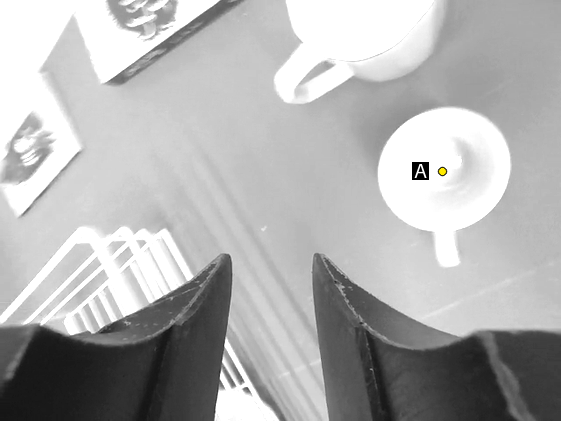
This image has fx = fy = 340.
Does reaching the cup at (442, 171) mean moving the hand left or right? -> Right
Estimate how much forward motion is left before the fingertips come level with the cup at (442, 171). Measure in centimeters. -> About 11.1 cm
